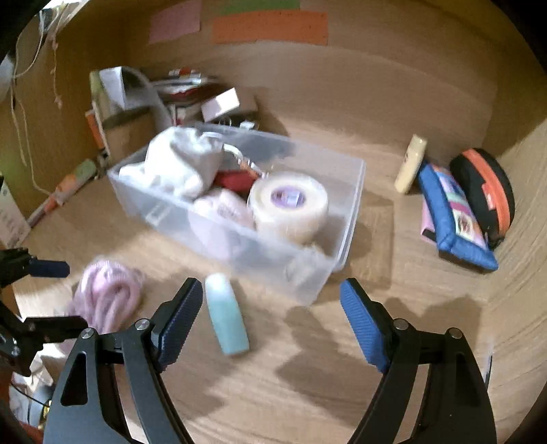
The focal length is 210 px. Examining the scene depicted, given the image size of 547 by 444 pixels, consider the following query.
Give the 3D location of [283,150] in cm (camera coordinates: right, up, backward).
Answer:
(1.6, 9.9, -25.7)

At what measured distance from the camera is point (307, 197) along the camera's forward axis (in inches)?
6.81

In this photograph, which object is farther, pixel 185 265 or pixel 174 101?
pixel 174 101

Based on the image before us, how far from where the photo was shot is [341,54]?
9.14 inches

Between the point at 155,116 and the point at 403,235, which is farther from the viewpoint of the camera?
the point at 155,116

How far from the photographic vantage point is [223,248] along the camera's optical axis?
171mm

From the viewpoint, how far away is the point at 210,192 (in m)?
0.180

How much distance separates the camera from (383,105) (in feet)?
0.866

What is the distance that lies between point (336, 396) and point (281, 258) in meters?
0.119

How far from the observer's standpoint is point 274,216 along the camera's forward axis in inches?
6.24

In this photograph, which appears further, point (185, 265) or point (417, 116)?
point (417, 116)

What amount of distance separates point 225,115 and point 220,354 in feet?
1.087

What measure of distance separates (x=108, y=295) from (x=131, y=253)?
0.071 meters

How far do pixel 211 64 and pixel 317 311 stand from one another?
1.425 feet

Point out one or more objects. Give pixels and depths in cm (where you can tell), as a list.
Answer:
- round case (485,195)
- tape roll (291,205): 16.7 cm
- small bottle (227,316): 15.3 cm
- tube (412,164): 26.2 cm
- pouch (455,219)

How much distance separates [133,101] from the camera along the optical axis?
0.274 meters

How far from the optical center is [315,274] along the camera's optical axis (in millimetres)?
136

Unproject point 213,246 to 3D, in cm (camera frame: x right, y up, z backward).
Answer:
(-4.9, -1.6, -17.8)
